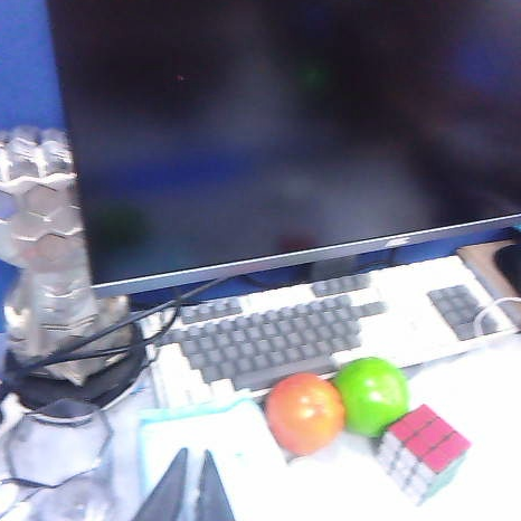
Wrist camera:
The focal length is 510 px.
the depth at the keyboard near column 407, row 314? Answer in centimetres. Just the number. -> 63.0
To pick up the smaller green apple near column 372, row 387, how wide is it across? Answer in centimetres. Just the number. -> 6.5
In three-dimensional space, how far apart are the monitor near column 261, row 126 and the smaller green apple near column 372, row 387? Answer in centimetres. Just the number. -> 27.6
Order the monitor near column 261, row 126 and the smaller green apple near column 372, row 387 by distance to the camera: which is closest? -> monitor
